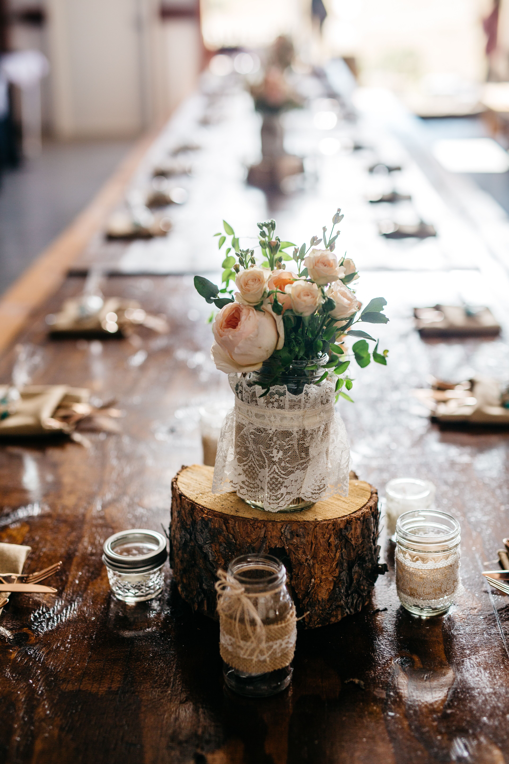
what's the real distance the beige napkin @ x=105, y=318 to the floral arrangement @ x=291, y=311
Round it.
1.1 m
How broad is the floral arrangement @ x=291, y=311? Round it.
0.2 m
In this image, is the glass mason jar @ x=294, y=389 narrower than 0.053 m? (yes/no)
No
